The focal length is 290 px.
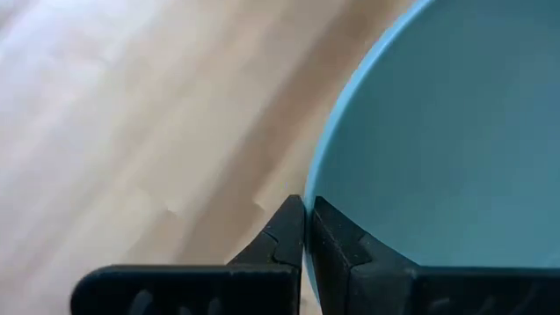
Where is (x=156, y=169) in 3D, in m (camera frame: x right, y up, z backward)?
(-0.106, -0.010, -0.245)

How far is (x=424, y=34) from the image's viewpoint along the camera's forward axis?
0.102 metres

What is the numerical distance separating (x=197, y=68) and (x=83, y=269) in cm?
19.5

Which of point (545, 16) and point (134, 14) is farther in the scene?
point (134, 14)

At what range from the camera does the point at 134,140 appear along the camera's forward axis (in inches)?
9.69

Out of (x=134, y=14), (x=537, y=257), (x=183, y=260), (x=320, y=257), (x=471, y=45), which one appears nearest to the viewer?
(x=320, y=257)

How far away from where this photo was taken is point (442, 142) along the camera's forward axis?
0.120m

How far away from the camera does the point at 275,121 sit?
25.8 cm

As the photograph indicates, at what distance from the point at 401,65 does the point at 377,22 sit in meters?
0.205

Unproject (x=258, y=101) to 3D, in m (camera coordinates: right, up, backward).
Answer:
(-0.019, 0.050, -0.259)

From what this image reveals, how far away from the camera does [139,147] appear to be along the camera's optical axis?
24.6cm

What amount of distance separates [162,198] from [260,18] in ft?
0.611

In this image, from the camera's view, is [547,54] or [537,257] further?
[537,257]

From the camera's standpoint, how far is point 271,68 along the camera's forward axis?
0.864 feet

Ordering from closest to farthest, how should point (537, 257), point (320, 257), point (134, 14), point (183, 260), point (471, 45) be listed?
point (320, 257) < point (471, 45) < point (537, 257) < point (183, 260) < point (134, 14)

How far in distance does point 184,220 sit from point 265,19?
197mm

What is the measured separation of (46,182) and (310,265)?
25.1 centimetres

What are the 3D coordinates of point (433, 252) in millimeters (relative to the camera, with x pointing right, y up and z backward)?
(73, -45, -133)

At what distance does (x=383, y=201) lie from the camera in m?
0.121

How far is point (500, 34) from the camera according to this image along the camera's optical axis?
10.8 cm

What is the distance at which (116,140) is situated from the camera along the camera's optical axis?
24.5 centimetres

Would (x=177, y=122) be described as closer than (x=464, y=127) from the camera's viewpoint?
No

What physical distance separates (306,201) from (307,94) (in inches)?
7.10
